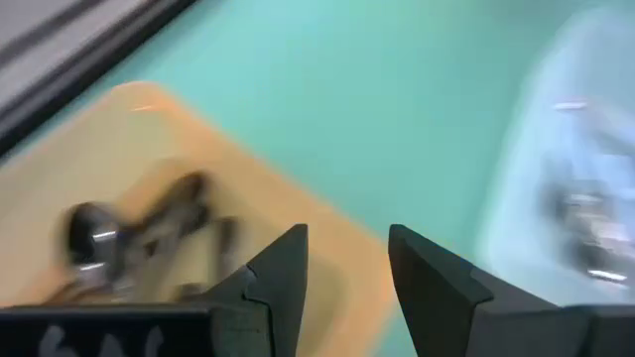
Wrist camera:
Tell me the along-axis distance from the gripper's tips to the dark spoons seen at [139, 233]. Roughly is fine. 9 centimetres.
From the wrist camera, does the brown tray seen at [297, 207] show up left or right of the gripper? Left.
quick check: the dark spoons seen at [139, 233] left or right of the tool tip Left.
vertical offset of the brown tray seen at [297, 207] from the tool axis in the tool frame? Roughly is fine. Down 4 centimetres.
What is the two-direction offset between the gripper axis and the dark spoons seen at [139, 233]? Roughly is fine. Left 13 centimetres, down 5 centimetres.
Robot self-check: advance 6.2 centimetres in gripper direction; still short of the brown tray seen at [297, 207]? Yep.
